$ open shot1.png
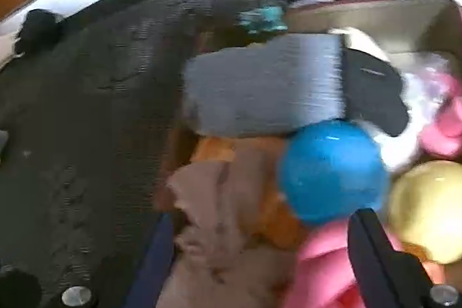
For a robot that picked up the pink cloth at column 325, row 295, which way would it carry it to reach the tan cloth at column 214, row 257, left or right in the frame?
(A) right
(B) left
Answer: (B)
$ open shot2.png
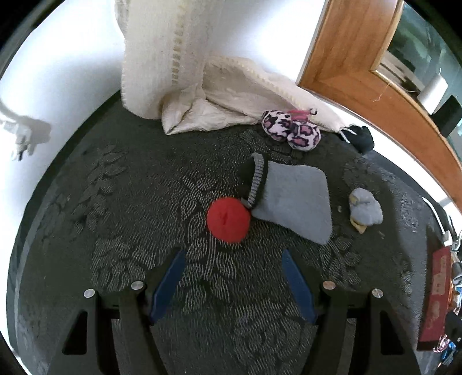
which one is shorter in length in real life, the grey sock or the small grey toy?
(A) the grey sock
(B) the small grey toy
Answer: (B)
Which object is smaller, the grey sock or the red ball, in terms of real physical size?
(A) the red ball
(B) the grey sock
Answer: (A)
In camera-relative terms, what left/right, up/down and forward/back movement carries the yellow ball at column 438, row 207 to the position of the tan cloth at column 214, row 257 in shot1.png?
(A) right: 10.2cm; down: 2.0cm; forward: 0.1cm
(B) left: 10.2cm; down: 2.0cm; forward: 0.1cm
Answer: (B)
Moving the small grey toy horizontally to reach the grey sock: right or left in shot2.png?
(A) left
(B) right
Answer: (A)
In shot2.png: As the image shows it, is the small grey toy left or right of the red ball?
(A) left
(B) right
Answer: (B)
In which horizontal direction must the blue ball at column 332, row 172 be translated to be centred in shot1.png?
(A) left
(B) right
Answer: (A)
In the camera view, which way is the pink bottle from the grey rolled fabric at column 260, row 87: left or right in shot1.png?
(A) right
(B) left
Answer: (A)
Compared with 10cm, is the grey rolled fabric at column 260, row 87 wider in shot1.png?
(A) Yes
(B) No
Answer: (B)
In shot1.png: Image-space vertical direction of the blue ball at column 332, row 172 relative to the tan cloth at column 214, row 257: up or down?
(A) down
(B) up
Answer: (B)
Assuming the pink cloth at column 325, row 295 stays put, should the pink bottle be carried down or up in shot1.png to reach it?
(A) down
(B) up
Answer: (A)
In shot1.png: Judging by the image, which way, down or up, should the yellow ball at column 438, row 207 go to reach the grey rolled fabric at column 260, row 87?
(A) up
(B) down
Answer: (A)
